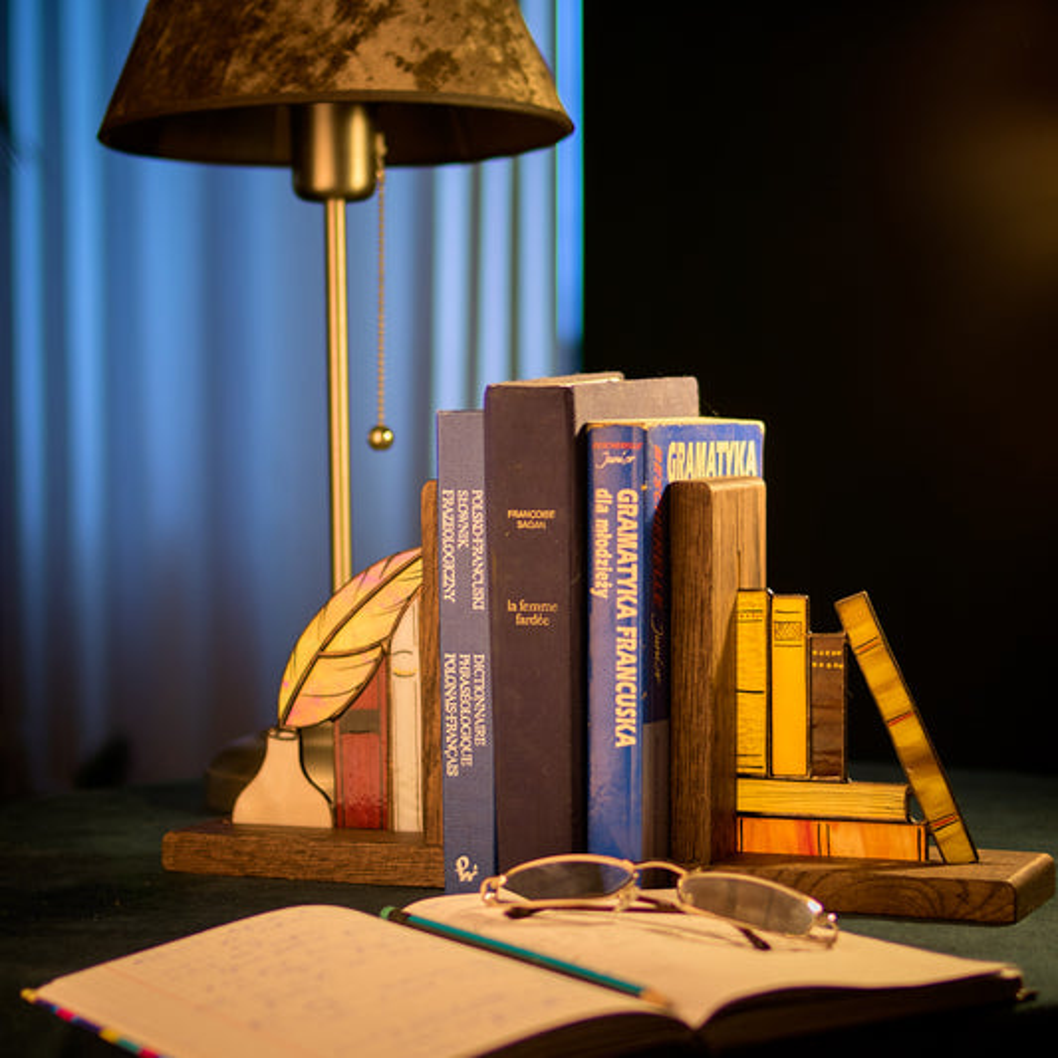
If I set the notebook page at (707,955) beside the eyeglasses, which one is bigger? Answer: The notebook page wins.
Between the lamp pull chain and the blue book at (465,654), which object is physically bigger? Answer: The blue book wins.
how long the hardcover book at (548,594) is in meters? Answer: Around 0.201 m, longest side.
How long is the quill feather bookend at (368,739) in reality in meters? Answer: Probably 0.188 m.
